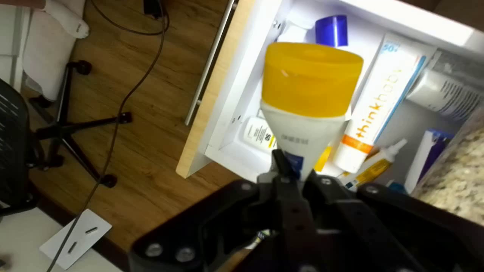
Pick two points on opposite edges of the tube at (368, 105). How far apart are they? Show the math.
Real size ~ 16.1 cm
Edges: (333, 161), (411, 40)
Size in pixels = sqrt((411 - 333)**2 + (161 - 40)**2) = 144 px
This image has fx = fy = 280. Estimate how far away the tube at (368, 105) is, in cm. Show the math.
Distance from the camera = focal length * real size / size in pixels = 280 * 16.1 / 144 = 31.3 cm
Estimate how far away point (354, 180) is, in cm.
35.8
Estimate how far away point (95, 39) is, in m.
1.46
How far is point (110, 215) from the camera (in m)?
1.66
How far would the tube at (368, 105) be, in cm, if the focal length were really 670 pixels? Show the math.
Distance from the camera = focal length * real size / size in pixels = 670 * 16.1 / 144 = 74.9 cm
